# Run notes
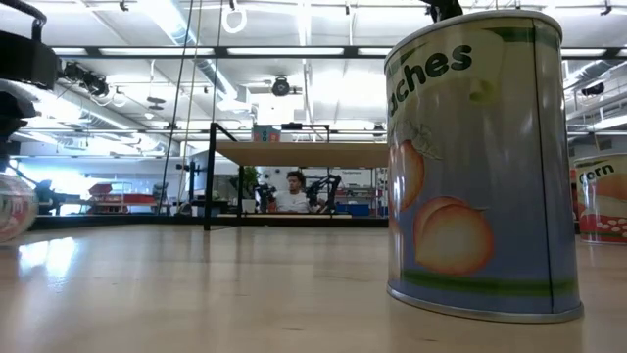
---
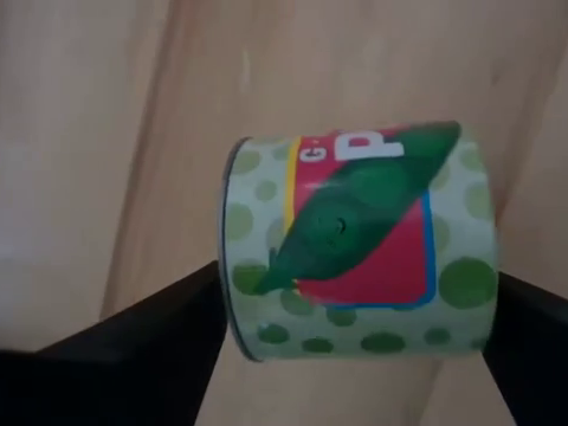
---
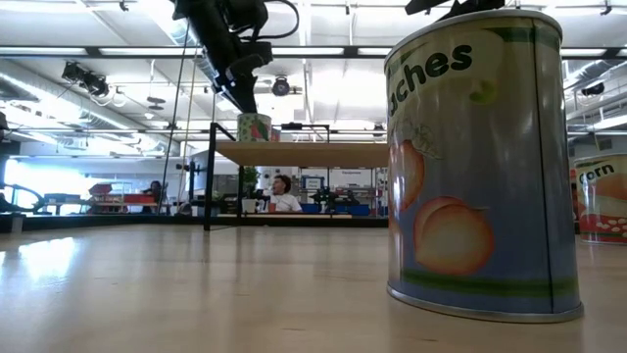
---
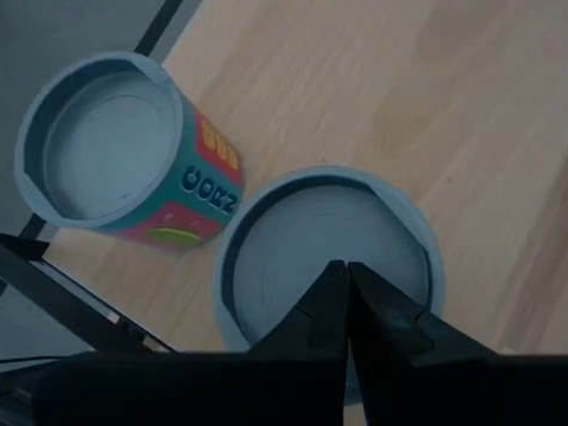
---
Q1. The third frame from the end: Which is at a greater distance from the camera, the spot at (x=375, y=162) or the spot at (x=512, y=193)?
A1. the spot at (x=512, y=193)

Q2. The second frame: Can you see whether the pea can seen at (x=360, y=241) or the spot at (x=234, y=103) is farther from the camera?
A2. the spot at (x=234, y=103)

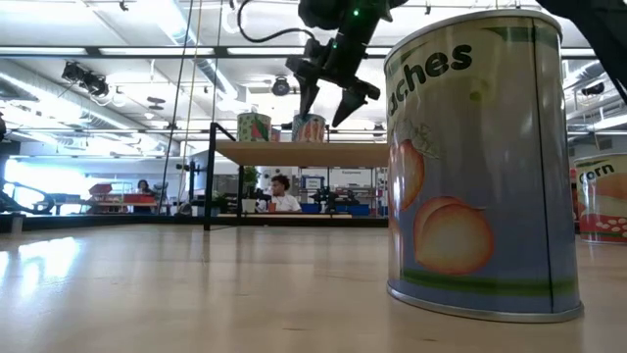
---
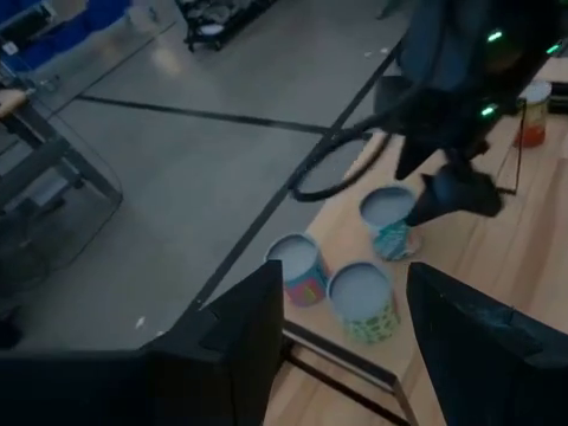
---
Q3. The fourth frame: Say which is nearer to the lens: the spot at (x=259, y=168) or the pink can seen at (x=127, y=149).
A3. the pink can seen at (x=127, y=149)

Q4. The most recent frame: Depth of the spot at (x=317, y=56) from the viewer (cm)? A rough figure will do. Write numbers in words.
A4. three hundred nineteen centimetres

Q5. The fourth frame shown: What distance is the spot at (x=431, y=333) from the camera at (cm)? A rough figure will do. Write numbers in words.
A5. six centimetres

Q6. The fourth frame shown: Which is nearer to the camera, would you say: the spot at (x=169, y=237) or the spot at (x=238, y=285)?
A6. the spot at (x=238, y=285)

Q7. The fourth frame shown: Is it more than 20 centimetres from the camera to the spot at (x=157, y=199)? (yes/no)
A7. no

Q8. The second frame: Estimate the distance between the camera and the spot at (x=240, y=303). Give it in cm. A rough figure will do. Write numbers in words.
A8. eight centimetres

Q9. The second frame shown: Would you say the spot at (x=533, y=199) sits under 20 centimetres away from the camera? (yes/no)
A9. yes

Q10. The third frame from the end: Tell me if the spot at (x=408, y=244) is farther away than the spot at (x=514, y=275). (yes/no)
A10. no

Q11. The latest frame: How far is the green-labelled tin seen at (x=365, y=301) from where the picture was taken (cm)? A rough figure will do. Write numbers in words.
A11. thirty-six centimetres

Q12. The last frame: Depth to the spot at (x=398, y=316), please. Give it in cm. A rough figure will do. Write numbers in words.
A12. thirty-nine centimetres

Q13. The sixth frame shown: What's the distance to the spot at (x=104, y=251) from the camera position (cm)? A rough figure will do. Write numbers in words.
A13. two hundred forty-three centimetres

